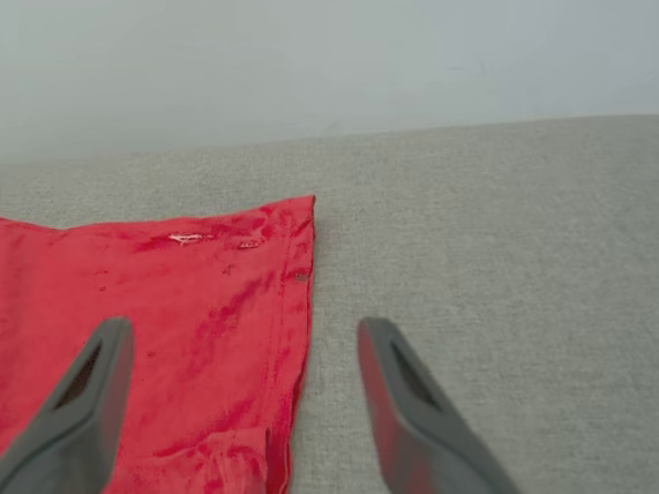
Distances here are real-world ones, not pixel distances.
est. distance pixel (573,193) to pixel (236,207) = 20.2cm.
pixel (12,122) z-depth = 62.6cm.
how much farther pixel (369,37) is than pixel (236,207) = 22.1cm.
pixel (656,272) or pixel (573,193) farther away = Pixel (573,193).
pixel (347,378) depth from viewpoint = 25.0cm.
point-to-point distance pixel (656,272)–pixel (12,122) = 64.2cm.
pixel (70,266) depth (from camera) = 30.5cm.
